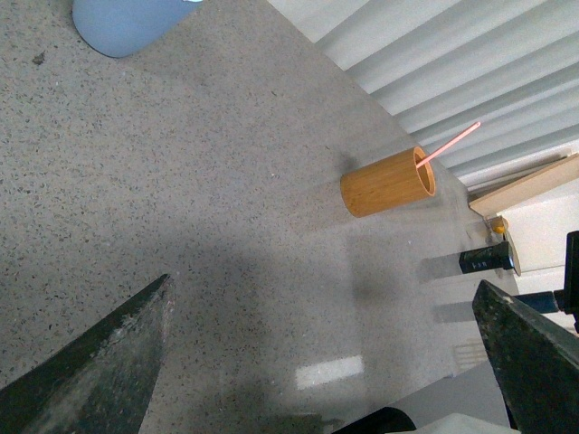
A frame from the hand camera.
Q1. Please compute the straight-line distance between point (429, 366) and the wooden board at pixel (529, 185).
A1. 96.3 cm

Q2. Please compute the straight-line distance between point (388, 67) and point (333, 15).
A2. 19.3 cm

Q3. Please compute the straight-line distance between point (567, 63) and point (507, 26).
A3. 21.7 cm

Q4. Please compute the straight-line distance between point (99, 233) and point (478, 23).
A4. 72.0 cm

